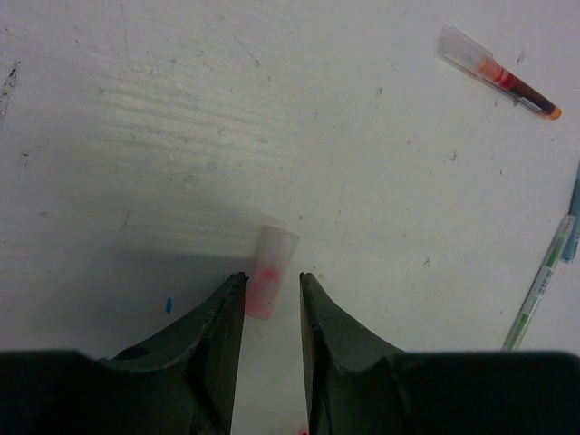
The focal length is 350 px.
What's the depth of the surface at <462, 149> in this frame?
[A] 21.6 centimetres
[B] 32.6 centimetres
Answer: A
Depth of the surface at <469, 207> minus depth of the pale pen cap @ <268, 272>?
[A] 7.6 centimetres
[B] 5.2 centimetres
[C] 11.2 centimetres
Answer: A
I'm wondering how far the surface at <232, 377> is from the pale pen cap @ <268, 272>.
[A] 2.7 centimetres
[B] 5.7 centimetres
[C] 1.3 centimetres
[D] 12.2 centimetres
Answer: B
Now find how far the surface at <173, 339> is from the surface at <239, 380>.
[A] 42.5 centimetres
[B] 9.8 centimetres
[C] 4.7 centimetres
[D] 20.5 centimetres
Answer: B
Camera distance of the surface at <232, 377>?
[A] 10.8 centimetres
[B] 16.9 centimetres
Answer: A
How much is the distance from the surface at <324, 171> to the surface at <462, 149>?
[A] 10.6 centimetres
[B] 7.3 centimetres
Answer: A
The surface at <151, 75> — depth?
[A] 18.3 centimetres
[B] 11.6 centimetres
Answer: B
